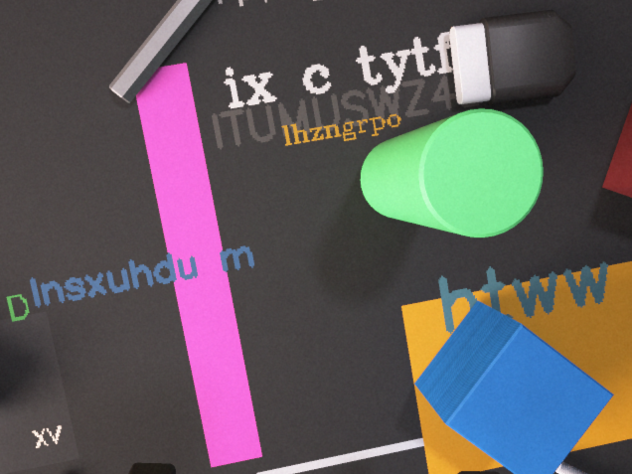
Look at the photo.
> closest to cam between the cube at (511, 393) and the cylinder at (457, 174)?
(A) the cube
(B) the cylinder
(B)
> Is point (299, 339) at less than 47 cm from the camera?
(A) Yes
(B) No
(A)
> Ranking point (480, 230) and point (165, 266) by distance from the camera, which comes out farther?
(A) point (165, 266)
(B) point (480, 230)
(A)
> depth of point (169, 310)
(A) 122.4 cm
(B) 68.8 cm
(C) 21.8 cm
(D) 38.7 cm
(C)
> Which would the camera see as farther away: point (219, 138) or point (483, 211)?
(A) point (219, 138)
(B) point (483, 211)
(A)
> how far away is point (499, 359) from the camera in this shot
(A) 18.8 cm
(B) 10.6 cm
(A)
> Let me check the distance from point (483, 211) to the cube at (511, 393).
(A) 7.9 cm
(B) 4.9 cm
(A)
